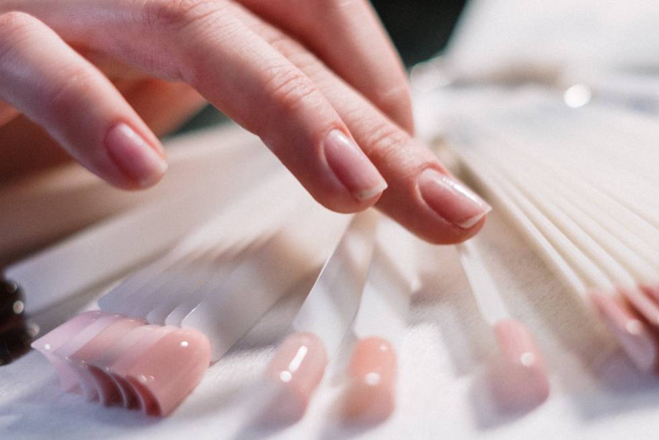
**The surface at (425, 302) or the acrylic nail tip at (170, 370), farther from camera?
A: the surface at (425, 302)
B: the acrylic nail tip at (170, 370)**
A

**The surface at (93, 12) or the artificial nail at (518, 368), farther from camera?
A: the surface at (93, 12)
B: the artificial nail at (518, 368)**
A

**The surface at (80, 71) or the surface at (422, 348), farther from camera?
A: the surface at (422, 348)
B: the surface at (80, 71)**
B

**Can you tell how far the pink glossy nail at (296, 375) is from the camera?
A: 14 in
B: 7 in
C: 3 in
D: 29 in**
B

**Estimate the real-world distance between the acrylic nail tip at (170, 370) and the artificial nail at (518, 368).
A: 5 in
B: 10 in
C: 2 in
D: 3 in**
D

